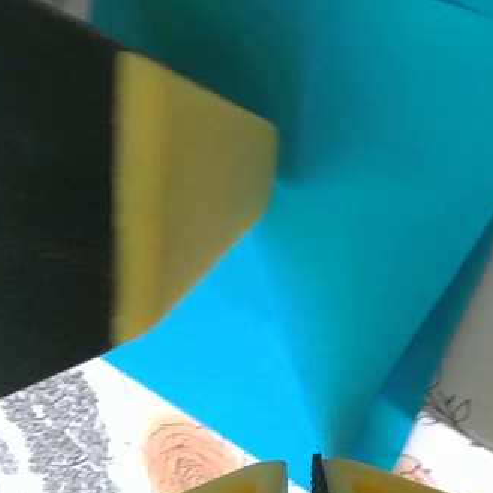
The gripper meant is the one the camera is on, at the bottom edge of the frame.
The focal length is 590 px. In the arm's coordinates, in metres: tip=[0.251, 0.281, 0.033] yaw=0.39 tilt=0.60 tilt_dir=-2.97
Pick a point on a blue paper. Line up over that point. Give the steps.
Blue paper: at (409, 104)
Where the gripper would land: (369, 416)
Gap right in the image ≈ 0.006 m
Gap up in the image ≈ 0.058 m
Image right, in the arm's axes = (cos(yaw), sin(yaw)) = (cos(0.39), sin(0.39)) = (0.925, 0.380)
Image up, in the arm's axes = (-sin(yaw), cos(yaw)) = (-0.380, 0.925)
Move = gap right × image right + gap up × image up = 0.006 × (0.925, 0.380) + 0.058 × (-0.380, 0.925) = (-0.016, 0.056) m
New position = tip + move = (0.251, 0.281) + (-0.016, 0.056) = (0.235, 0.337) m
Distance to move = √((-0.016)² + 0.056²) = 0.058 m
Lined up already (within 0.02 m)? 0.058 ≥ 0.02, so no
